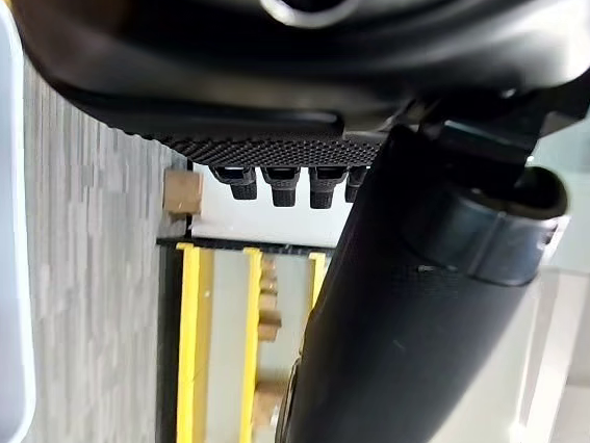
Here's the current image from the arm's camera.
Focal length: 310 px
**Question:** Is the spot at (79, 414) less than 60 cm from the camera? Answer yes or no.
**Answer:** no

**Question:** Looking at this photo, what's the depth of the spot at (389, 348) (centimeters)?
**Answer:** 7 cm

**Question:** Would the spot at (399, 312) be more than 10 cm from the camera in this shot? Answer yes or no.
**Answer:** no

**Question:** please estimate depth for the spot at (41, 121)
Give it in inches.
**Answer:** 36 in

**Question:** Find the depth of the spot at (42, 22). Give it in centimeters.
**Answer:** 5 cm

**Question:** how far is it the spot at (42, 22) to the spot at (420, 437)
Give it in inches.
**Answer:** 4 in

